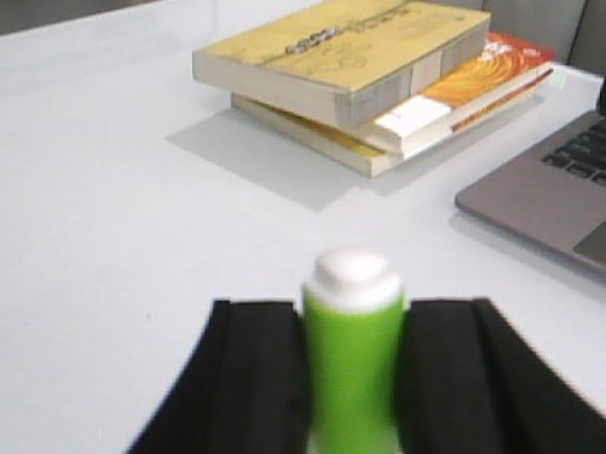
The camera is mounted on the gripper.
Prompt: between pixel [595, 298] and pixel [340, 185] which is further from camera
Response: Pixel [340, 185].

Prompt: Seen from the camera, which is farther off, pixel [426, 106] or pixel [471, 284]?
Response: Pixel [426, 106].

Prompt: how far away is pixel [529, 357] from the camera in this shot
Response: Roughly 4.0 inches.

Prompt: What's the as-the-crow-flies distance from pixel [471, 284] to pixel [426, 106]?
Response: Roughly 6.3 inches.

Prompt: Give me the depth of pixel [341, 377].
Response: Roughly 4.4 inches.

